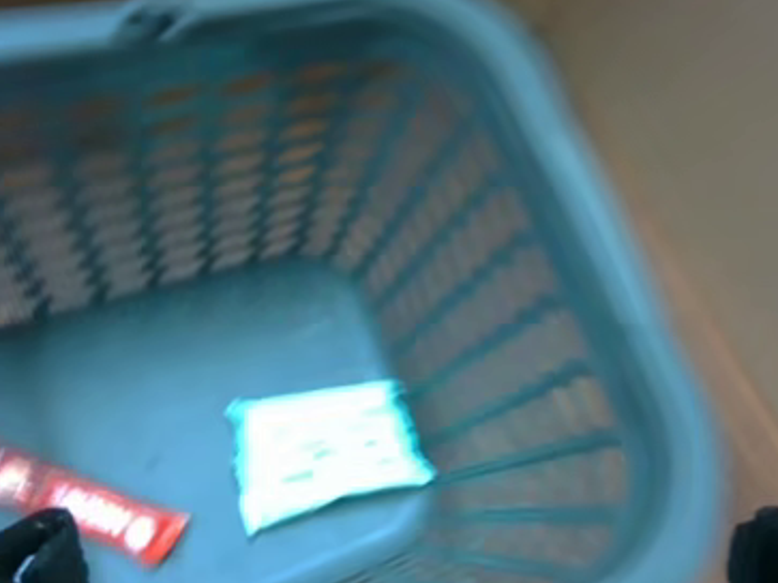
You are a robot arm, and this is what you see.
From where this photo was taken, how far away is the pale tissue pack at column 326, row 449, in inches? 18.8
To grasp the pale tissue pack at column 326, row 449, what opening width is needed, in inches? 3.0
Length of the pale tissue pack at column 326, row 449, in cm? 12.1
